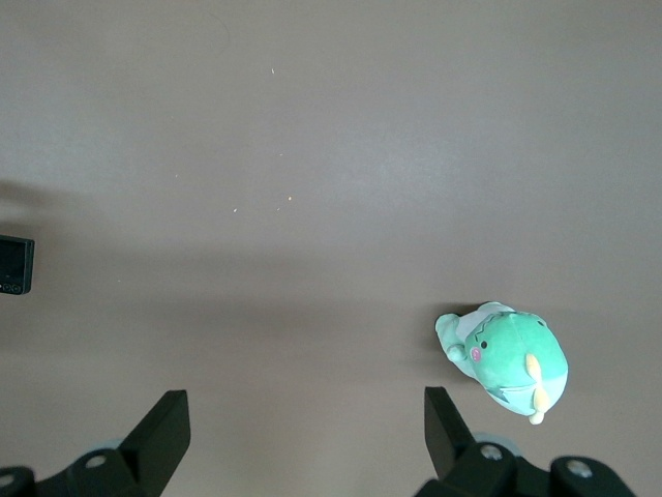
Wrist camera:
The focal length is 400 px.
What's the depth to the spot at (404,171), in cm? 57.2
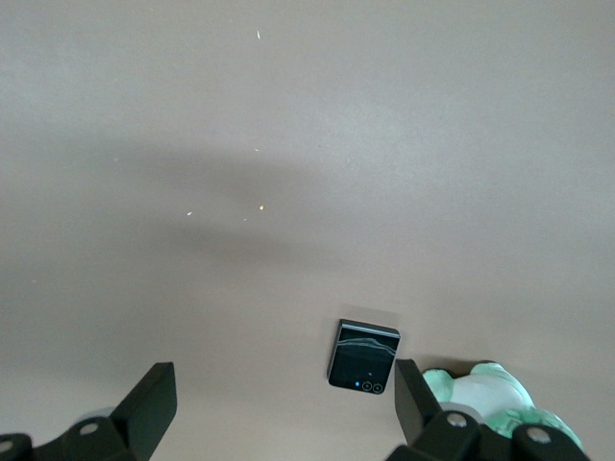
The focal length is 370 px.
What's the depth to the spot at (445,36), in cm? 37.5
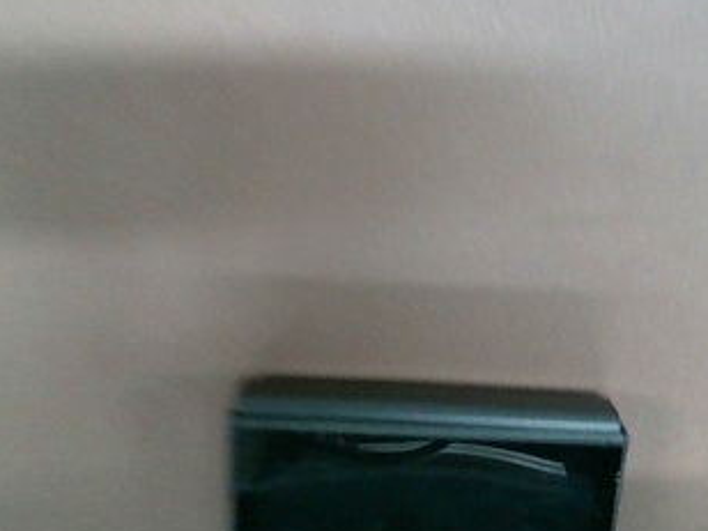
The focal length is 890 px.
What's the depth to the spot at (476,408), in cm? 16.1
